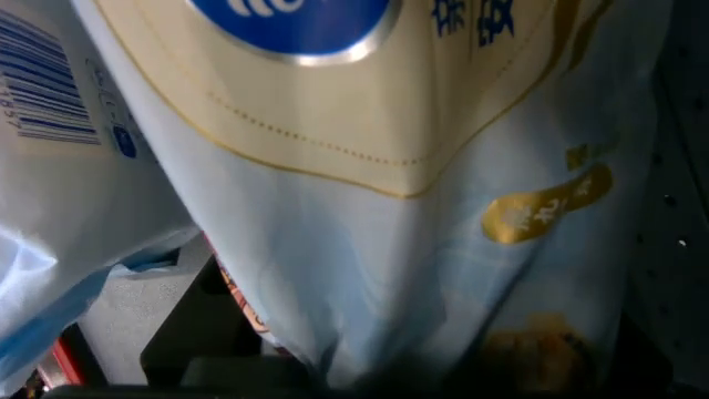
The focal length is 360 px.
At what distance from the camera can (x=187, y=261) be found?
0.17 meters

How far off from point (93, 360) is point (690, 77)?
0.30m

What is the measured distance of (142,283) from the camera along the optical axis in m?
0.17

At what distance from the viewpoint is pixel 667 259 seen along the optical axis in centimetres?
20.4

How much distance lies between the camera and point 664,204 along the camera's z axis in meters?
0.19

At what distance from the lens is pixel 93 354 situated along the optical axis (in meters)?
0.16

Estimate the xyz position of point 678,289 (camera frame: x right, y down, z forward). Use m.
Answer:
(0.185, 0.051, 0.205)

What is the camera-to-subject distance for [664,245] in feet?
0.66

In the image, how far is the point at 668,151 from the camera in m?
0.18

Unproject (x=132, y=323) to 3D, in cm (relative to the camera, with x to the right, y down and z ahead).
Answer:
(-10.3, 5.7, 16.6)

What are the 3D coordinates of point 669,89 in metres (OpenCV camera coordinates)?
(0.149, -0.053, 0.170)

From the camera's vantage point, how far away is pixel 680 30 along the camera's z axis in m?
0.16

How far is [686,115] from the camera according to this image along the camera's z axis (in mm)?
170
